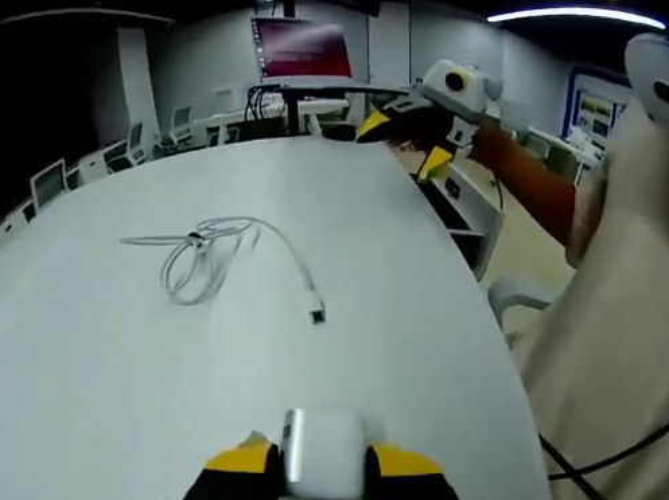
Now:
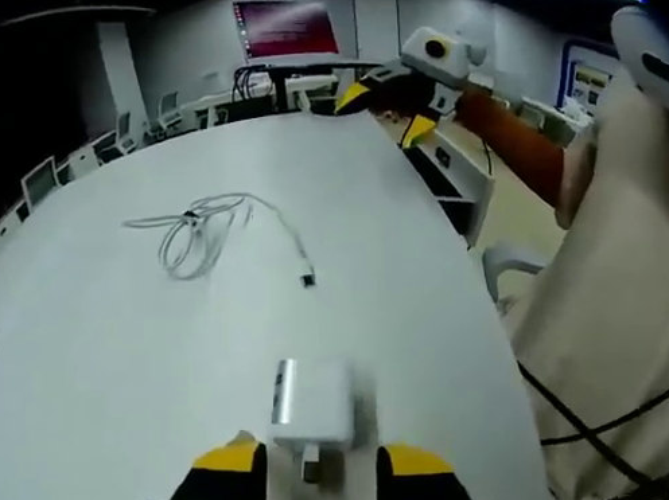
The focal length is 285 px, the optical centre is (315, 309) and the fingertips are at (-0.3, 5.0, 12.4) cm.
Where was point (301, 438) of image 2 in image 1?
[310, 497]
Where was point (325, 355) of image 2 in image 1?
[332, 398]
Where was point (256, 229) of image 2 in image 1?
[263, 256]
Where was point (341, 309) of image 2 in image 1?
[348, 346]
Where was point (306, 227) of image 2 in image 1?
[315, 257]
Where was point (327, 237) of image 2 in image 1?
[338, 268]
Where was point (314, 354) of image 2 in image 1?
[321, 395]
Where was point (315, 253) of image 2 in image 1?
[325, 285]
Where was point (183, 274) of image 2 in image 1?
[185, 299]
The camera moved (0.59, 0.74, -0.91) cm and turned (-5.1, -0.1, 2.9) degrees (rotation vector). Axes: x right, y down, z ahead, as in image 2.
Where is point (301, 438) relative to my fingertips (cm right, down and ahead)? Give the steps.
Same point in image 1: (310, 497)
Lens distortion: too large to triangulate
Depth ≈ 10.9 cm
Right of the camera ≈ -0.6 cm
Down from the camera ≈ 5.3 cm
From the fingertips = (right, down, depth) - fingertips = (-0.6, 5.3, 10.9) - (-0.3, 5.0, 12.4) = (-0.3, 0.3, -1.5) cm
Would the fingertips close on that exact spot? yes
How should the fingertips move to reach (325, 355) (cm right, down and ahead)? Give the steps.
Same point in image 1: (332, 398)
Lens distortion: too large to triangulate
Depth ≈ 16.7 cm
Right of the camera = (x - centre x) × depth / focal length = (325 - 315) × 16.7 / 285 = 0.6 cm
Down from the camera = (y - centre y) × depth / focal length = (355 - 309) × 16.7 / 285 = 2.7 cm
From the fingertips = (right, down, depth) - fingertips = (0.6, 2.7, 16.7) - (-0.3, 5.0, 12.4) = (0.9, -2.3, 4.3) cm
Would the fingertips close on that exact spot? no
